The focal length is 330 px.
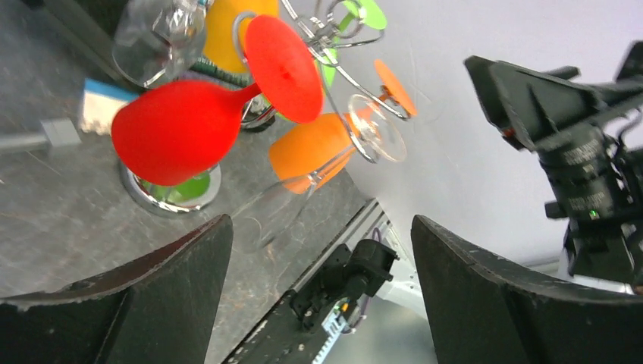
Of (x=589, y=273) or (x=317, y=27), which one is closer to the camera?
(x=317, y=27)

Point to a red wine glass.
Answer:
(178, 129)

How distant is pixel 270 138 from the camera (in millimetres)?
675

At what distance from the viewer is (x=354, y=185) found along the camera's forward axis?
2.746ft

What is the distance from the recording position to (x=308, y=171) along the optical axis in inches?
15.37

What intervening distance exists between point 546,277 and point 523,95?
253mm

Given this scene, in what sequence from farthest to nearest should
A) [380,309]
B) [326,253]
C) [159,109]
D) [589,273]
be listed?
1. [380,309]
2. [326,253]
3. [589,273]
4. [159,109]

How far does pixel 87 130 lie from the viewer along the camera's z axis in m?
0.43

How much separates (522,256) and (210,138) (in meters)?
0.75

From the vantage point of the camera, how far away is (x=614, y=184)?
32.9cm

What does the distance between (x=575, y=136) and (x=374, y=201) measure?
23.68 inches

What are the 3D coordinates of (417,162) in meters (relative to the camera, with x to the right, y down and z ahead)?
(0.215, -0.048, 0.778)

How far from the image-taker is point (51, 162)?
15.31 inches

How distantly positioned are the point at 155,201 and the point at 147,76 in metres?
0.19

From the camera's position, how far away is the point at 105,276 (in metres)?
0.08

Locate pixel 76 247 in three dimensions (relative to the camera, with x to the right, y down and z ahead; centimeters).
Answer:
(-29.1, 7.5, 37.7)

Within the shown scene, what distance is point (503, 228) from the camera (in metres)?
0.74

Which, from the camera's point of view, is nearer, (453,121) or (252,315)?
(252,315)
